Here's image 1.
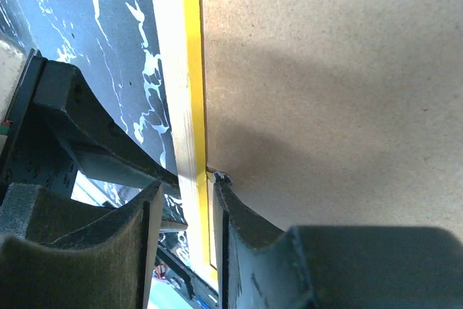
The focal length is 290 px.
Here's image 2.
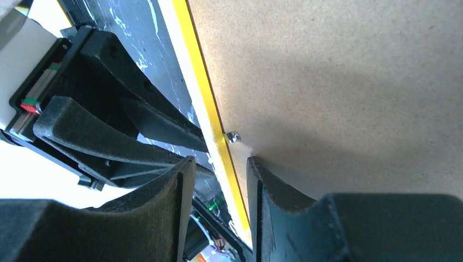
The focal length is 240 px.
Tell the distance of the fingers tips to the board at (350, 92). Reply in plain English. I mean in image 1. 3.6 in, roughly.
